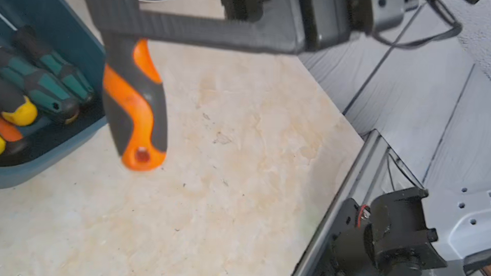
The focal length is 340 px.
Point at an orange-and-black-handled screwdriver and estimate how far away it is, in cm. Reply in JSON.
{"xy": [132, 81], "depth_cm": 13.0}
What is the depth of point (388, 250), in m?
0.39
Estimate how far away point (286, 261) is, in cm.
43.9
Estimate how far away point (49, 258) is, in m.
0.30
